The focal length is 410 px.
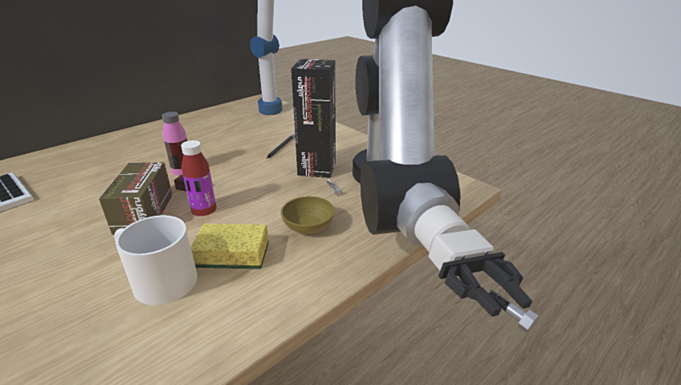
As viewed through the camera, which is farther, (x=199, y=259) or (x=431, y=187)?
(x=199, y=259)

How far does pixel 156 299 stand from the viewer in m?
0.55

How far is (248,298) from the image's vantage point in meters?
0.56

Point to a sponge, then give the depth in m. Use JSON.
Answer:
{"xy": [230, 246], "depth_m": 0.602}

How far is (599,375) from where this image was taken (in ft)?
4.80

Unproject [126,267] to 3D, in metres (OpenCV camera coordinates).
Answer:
(-0.275, 0.097, 0.528)

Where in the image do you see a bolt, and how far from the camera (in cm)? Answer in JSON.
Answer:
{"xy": [519, 315], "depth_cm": 41.6}

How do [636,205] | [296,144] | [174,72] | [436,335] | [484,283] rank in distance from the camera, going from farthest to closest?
[636,205], [484,283], [436,335], [174,72], [296,144]

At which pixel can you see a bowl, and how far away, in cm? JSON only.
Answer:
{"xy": [307, 214], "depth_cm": 72.6}

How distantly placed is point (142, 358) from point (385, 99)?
1.511 ft

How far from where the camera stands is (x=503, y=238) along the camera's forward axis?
2136 millimetres

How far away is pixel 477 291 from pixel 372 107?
0.40 m

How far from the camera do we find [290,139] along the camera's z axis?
3.281ft

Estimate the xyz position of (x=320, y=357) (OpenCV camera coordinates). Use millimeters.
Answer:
(-76, 612, 1523)

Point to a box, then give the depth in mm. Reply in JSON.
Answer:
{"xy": [136, 194], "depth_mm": 656}

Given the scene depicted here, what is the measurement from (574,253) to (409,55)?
6.091 feet

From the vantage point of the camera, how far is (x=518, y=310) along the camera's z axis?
41.9 cm

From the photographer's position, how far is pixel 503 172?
275.3cm

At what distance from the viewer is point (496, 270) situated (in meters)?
0.47

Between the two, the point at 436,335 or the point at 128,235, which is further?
the point at 436,335

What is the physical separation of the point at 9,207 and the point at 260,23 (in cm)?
67.0
